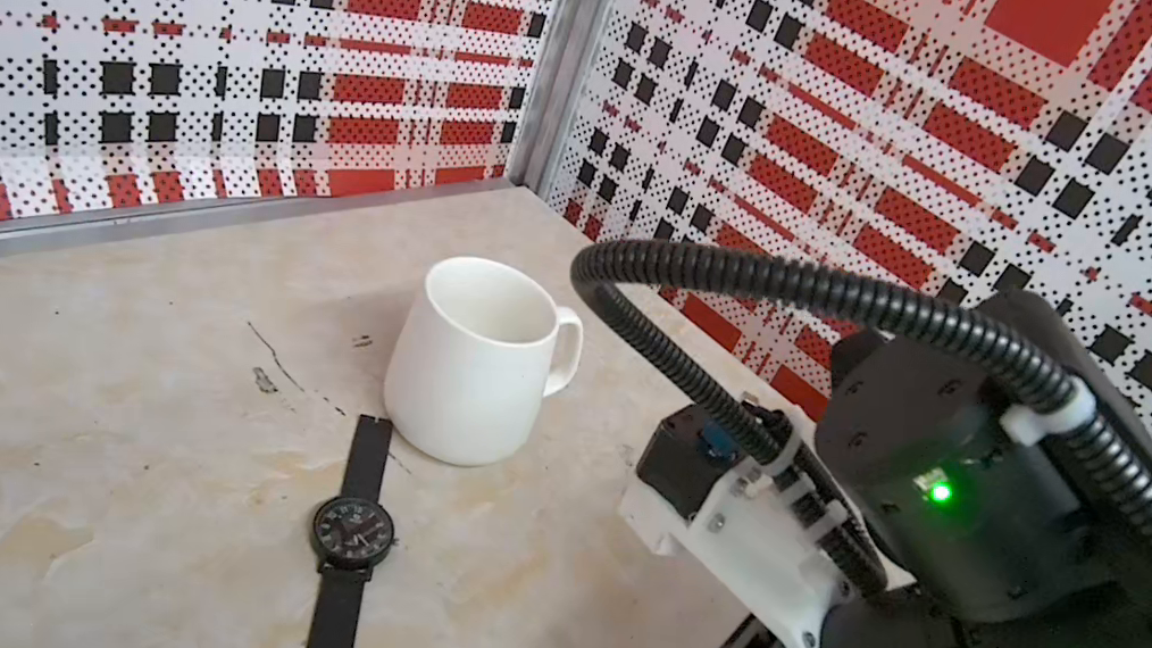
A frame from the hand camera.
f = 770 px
[request] Tell me if the white mug at column 475, row 366 is wider than 200mm. Answer yes or no.
[reply] No.
[request] depth of the black wristwatch at column 353, row 532
[reply] Roughly 387mm.
